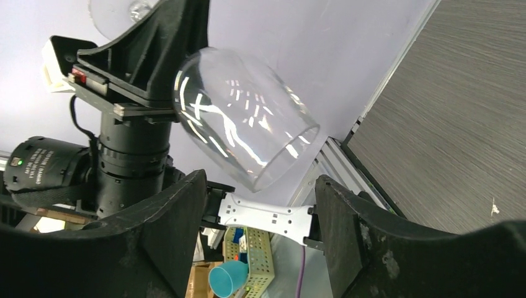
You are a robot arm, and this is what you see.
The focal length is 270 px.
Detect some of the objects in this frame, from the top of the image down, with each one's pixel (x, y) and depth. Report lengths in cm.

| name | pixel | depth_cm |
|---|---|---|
| yellow plastic basket | [261, 270] | 74.9 |
| blue cup | [225, 279] | 73.2 |

